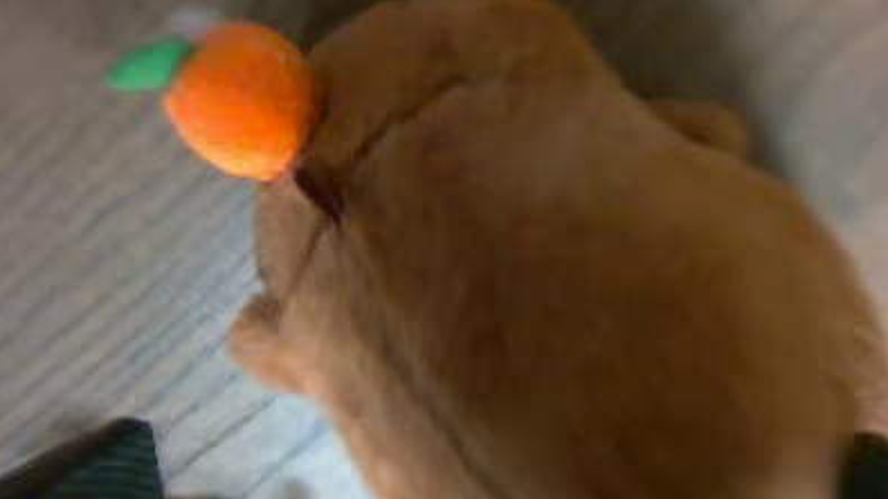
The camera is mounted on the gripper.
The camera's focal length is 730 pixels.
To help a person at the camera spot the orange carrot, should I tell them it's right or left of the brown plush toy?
left
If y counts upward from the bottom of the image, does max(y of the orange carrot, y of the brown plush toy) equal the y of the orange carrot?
yes
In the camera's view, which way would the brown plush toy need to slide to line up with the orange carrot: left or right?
left
